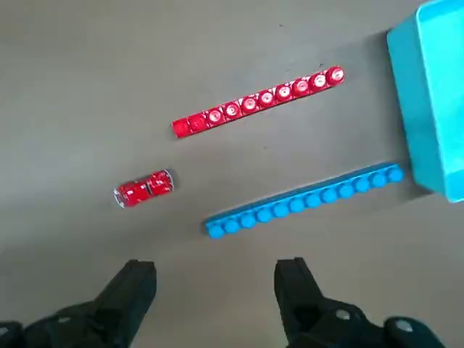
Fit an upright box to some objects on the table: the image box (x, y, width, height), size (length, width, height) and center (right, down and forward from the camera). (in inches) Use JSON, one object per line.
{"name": "blue toy brick strip", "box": [205, 163, 199, 76], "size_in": [14.8, 1.6, 2.1], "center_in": [5.3, 1.8, 21.1]}

